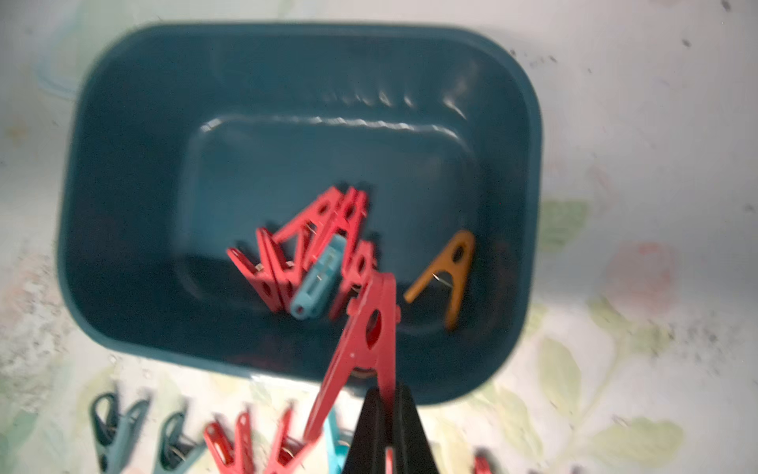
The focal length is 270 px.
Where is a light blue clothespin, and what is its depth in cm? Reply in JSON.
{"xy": [312, 297], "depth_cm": 17.1}
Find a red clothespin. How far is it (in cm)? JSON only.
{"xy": [233, 459], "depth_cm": 19.1}
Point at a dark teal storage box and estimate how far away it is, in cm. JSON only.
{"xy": [227, 119], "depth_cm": 20.7}
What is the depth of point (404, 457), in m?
0.063
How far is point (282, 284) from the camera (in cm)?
18.6
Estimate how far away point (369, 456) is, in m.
0.064
